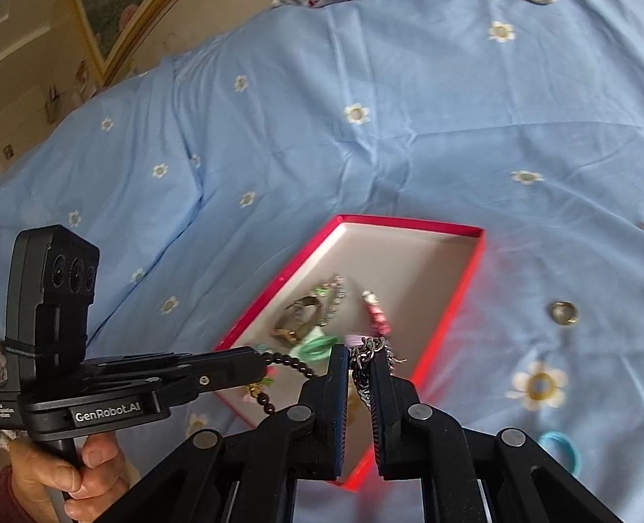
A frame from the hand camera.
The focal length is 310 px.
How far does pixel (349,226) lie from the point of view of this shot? 0.434 metres
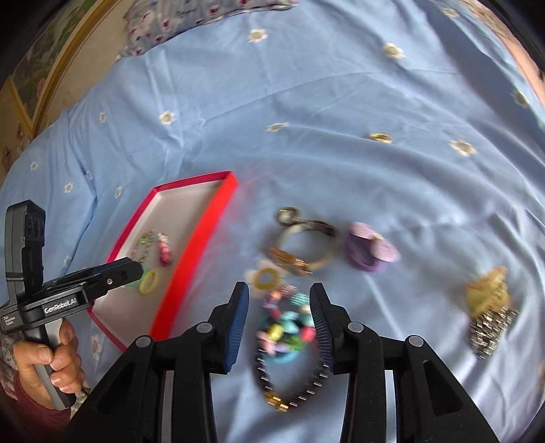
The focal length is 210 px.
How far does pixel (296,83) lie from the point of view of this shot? 0.377 metres
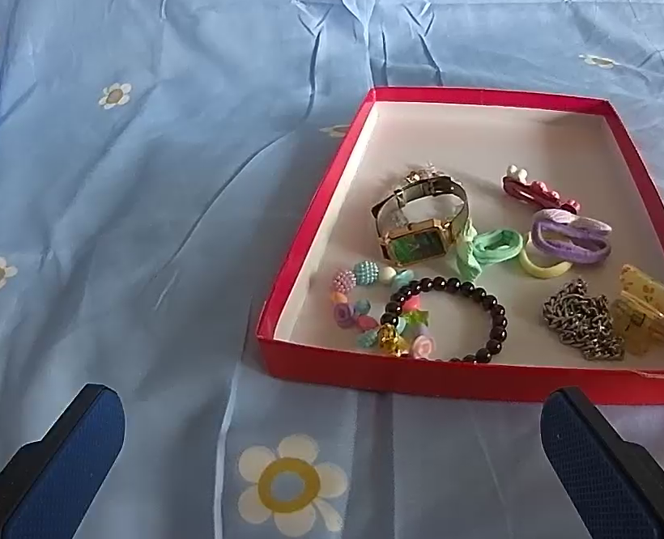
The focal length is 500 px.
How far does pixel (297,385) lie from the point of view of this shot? 0.226 metres
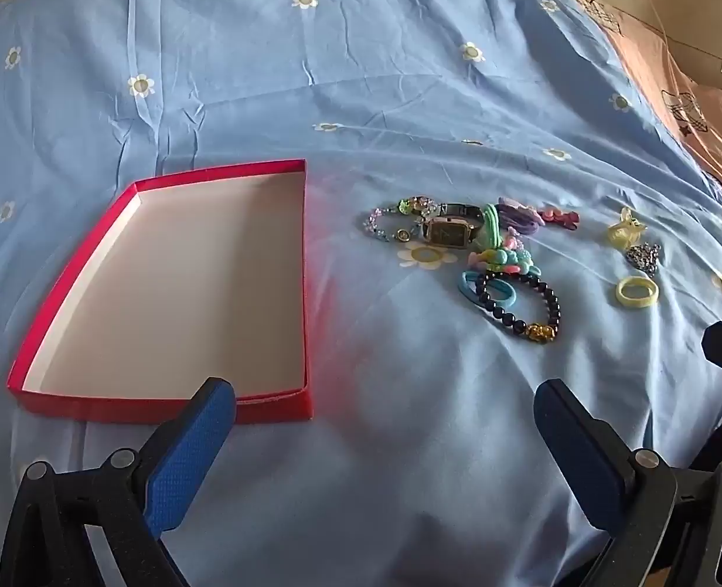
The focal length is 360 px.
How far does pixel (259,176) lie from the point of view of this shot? 0.371 metres
